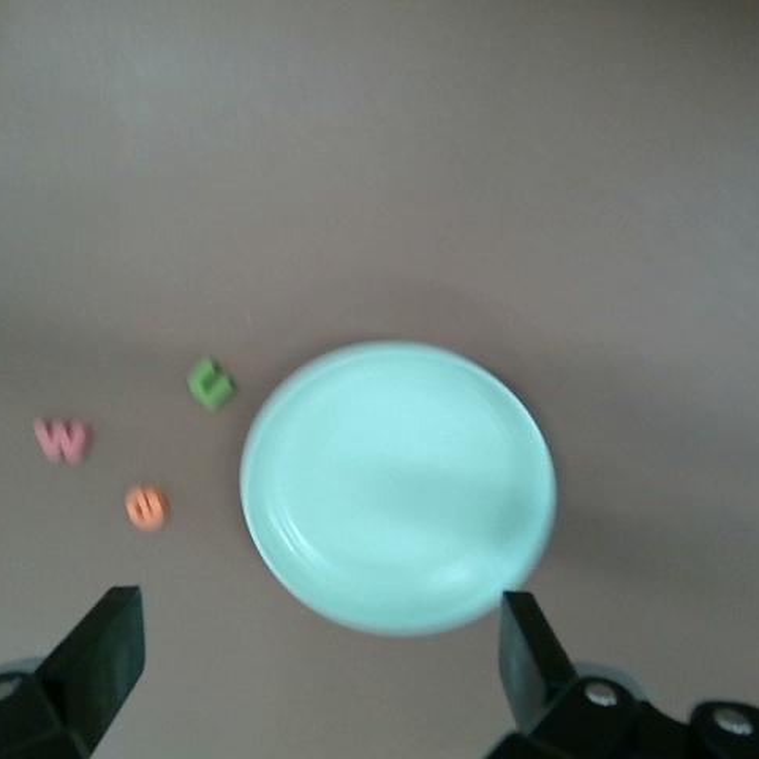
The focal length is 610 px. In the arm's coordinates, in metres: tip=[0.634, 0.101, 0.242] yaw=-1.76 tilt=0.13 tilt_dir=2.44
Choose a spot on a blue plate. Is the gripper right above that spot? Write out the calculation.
Blue plate: pixel (397, 470)
Where the gripper would land: (371, 391)
Gap right in the image: about 0.017 m
Gap up in the image: about -0.056 m
Image right, in the arm's axes = (cos(yaw), sin(yaw)) = (cos(-1.76), sin(-1.76)) = (-0.188, -0.982)
Image up, in the arm's axes = (-sin(yaw), cos(yaw)) = (0.982, -0.188)
Move = gap right * image right + gap up * image up = 0.017 * (-0.188, -0.982) + (-0.056) * (0.982, -0.188) = (-0.058, -0.006) m
New position = tip + move = (0.634, 0.101) + (-0.058, -0.006) = (0.576, 0.095) m
Distance to move = sqrt((-0.058)^2 + (-0.006)^2) = 0.058 m
Lined up (within 0.02 m)? 0.058 >= 0.02, so no
